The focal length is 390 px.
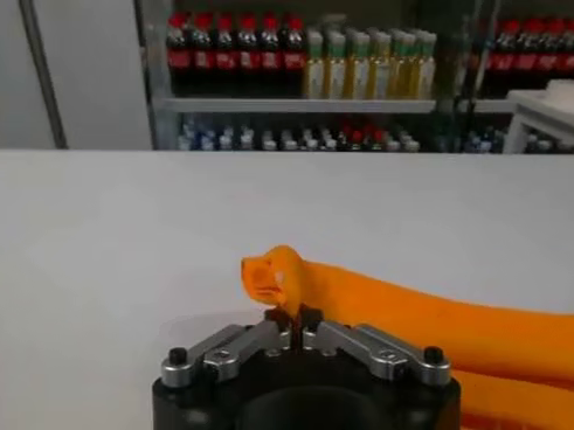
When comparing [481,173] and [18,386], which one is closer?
[18,386]

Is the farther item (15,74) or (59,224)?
(15,74)

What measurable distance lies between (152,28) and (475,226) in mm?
1048

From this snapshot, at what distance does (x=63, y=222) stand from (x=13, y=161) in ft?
0.75

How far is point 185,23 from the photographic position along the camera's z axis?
3.834ft

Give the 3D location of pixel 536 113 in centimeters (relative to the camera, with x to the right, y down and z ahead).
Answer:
(67.4, -27.3, 107.5)

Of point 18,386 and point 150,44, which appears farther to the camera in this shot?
point 150,44

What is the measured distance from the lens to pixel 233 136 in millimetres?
1368

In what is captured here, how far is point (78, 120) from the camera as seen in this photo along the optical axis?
176.0cm

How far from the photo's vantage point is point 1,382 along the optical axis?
230mm

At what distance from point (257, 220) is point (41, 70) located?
68.39 inches

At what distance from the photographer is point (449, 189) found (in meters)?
0.50

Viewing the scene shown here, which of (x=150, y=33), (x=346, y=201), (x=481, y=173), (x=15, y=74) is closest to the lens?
(x=346, y=201)

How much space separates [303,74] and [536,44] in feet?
2.44

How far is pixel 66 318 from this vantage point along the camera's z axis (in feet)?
0.92

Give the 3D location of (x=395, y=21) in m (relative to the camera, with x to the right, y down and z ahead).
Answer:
(0.411, -0.733, 1.490)

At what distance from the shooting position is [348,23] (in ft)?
4.83

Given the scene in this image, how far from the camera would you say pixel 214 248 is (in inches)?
14.48

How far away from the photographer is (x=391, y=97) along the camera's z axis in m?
1.29

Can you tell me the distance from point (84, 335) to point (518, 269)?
0.37 metres

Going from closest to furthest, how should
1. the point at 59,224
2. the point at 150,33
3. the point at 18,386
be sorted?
1. the point at 18,386
2. the point at 59,224
3. the point at 150,33

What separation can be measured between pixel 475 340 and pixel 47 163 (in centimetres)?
56.9

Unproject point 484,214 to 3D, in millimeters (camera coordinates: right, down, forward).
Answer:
(224, 0, 448)
